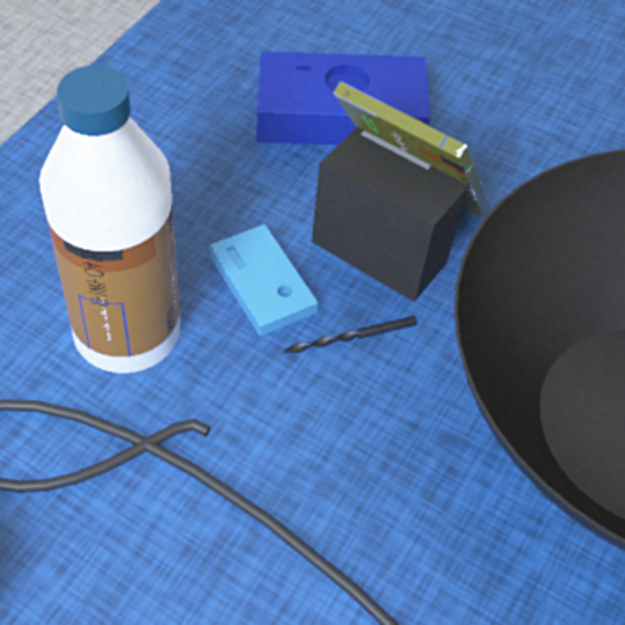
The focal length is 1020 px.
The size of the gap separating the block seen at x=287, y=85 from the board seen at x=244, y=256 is 7.6 centimeters.
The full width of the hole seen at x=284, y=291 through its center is 0.8 centimeters.
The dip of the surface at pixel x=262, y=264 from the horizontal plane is 0 degrees.
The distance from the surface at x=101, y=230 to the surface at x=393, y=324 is 18.8 centimeters.
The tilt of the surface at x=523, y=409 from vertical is 43 degrees.
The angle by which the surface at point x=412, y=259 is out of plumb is 0 degrees.
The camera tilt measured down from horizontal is 54 degrees.
